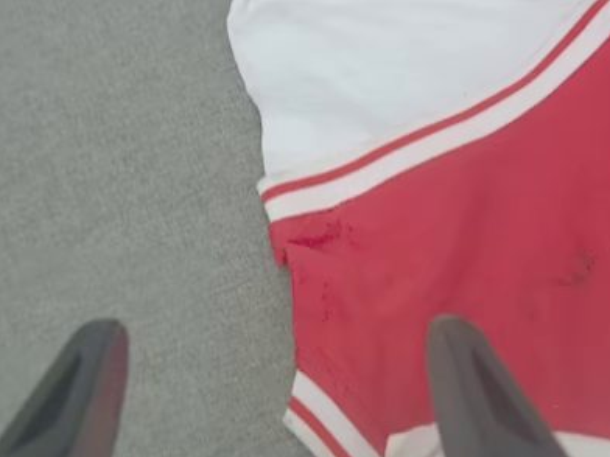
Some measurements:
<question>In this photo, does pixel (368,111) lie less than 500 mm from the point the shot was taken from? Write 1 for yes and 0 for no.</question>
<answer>1</answer>
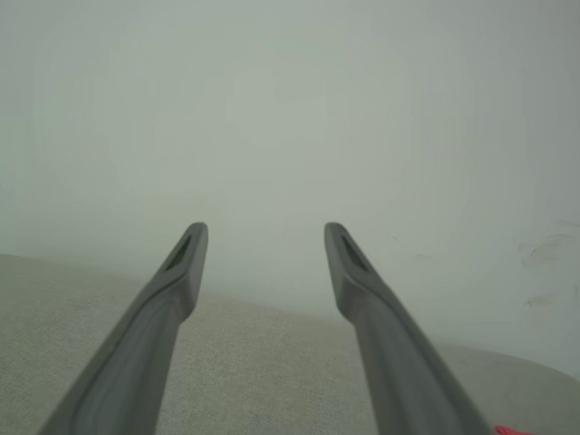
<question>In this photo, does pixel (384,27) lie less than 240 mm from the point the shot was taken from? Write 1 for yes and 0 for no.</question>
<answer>0</answer>
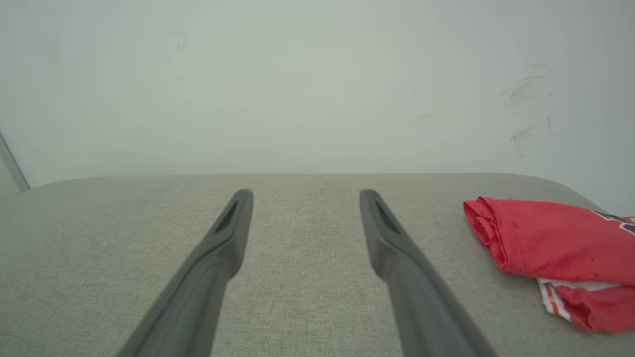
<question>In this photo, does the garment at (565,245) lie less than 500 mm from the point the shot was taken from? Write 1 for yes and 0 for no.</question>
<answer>1</answer>
